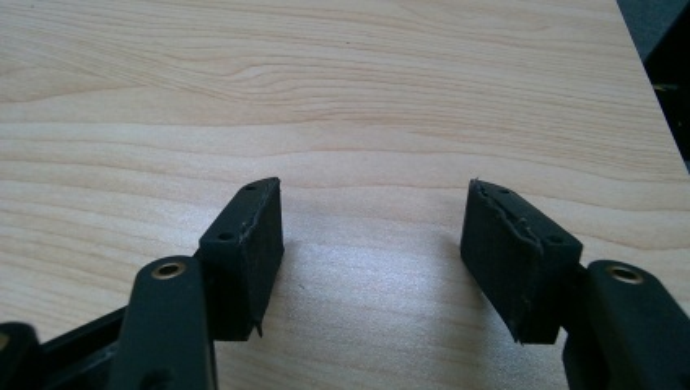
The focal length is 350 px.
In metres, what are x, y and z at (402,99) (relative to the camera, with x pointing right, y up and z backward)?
(0.025, 0.041, -0.149)

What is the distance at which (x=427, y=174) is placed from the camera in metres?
0.126

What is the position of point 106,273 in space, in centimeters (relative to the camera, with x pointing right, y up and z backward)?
(-6.9, -2.3, -10.3)

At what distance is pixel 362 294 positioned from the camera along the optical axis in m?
0.101

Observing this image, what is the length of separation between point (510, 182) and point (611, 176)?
0.125 feet

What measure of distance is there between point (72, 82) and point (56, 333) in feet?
0.368

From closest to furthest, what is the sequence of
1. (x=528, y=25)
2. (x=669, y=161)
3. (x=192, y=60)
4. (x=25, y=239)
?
(x=25, y=239) → (x=669, y=161) → (x=192, y=60) → (x=528, y=25)

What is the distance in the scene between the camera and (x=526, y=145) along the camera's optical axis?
0.135m

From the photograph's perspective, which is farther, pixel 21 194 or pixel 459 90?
pixel 459 90

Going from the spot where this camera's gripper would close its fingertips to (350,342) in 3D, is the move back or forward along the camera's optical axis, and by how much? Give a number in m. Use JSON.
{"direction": "back", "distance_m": 0.019}

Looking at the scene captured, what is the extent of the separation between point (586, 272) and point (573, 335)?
0.012 m

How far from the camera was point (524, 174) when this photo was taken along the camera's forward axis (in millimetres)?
127

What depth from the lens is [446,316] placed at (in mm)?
98

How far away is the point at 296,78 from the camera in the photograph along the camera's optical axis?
0.510 feet

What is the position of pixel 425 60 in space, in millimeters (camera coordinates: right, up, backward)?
(38, 63, -165)

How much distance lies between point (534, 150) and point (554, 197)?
2.2cm

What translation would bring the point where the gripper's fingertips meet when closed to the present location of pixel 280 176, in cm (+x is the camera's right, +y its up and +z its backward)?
(-3.1, 1.5, -1.2)

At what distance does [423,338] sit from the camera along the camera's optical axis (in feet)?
0.309

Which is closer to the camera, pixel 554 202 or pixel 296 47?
pixel 554 202

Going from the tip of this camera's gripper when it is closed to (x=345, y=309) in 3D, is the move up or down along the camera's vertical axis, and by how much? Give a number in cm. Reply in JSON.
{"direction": "down", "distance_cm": 2.3}

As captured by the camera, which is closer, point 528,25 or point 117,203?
point 117,203

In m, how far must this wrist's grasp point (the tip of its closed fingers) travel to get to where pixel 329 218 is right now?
0.014

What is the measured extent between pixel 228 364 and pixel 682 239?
143 millimetres

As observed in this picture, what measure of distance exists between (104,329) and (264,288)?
0.030 metres

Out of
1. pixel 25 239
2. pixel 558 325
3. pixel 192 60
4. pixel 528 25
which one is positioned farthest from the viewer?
pixel 528 25

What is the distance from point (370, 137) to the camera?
136 mm

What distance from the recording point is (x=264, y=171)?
0.125 meters
